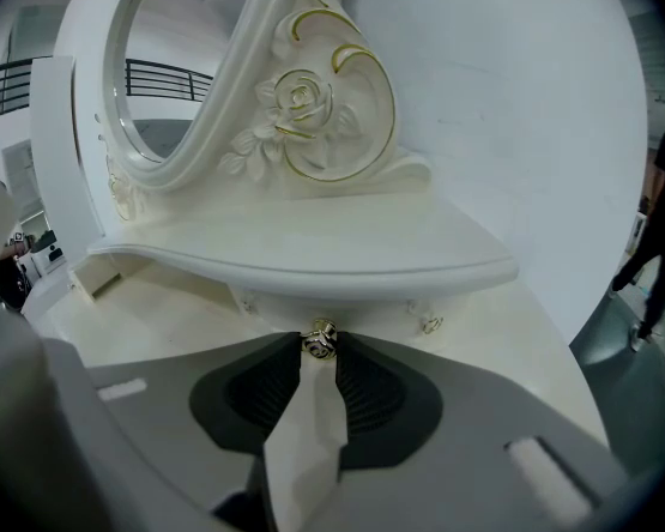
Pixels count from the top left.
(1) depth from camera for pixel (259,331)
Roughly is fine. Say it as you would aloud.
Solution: seven inches
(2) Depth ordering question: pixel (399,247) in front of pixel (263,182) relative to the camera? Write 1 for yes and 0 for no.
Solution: 1
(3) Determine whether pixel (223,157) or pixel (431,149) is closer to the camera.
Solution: pixel (431,149)
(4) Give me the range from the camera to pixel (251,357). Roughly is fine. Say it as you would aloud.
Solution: three inches
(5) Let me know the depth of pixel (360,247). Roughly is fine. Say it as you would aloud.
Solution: four inches
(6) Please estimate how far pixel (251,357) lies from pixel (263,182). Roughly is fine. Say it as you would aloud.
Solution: eight inches
